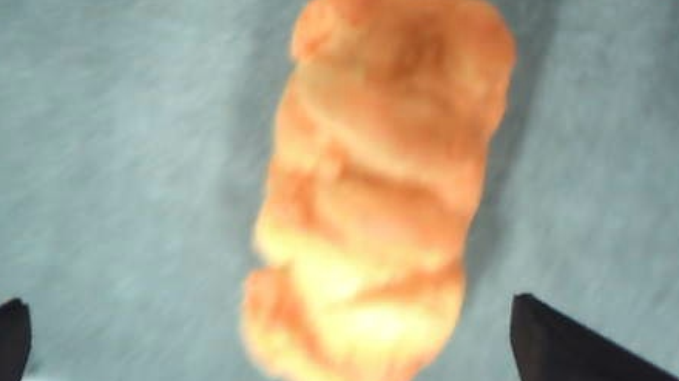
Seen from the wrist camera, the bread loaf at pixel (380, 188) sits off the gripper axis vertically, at 0.5 centimeters up.
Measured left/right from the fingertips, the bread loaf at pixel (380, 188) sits 2.5 centimeters to the right.
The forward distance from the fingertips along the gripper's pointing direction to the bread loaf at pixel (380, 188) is 4.6 centimeters.
